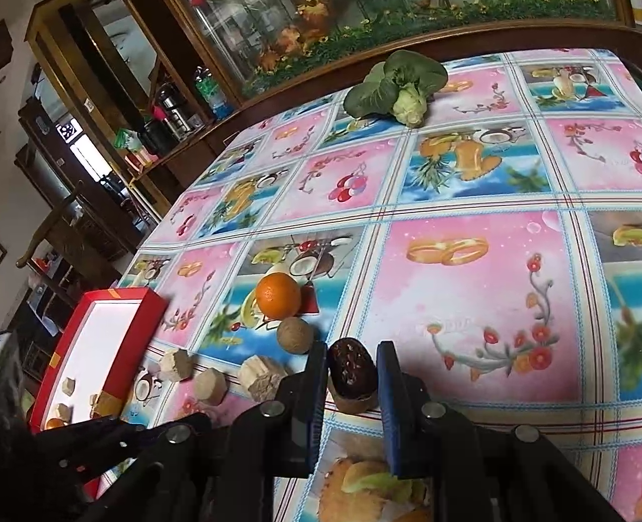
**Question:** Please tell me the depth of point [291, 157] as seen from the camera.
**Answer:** Around 0.425 metres.

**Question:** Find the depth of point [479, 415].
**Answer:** Around 0.114 metres.

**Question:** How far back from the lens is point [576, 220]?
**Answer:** Around 0.147 metres.

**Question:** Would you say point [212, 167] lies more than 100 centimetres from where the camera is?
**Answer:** Nope.

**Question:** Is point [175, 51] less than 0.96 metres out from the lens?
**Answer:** Nope.

